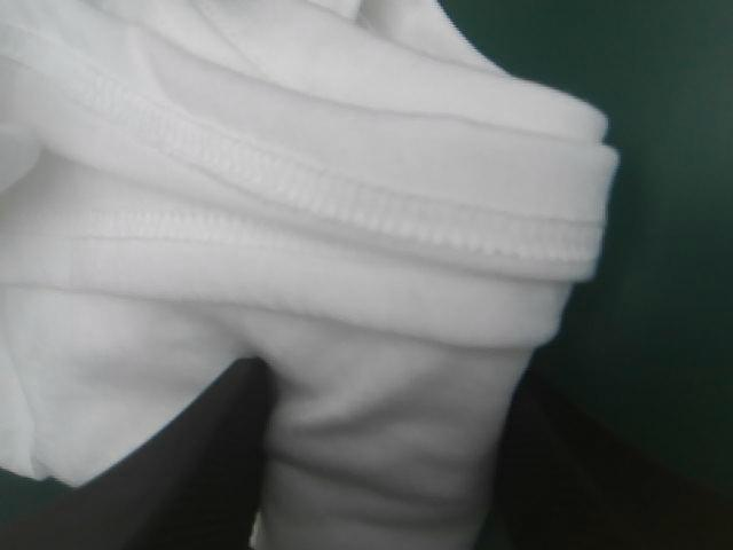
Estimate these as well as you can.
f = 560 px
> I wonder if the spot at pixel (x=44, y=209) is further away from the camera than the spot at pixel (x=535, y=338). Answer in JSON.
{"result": true}
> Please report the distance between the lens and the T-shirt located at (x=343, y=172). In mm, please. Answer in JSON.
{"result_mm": 89}
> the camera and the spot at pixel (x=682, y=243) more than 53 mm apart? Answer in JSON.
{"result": true}
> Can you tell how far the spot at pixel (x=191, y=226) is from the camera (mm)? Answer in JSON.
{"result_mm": 101}
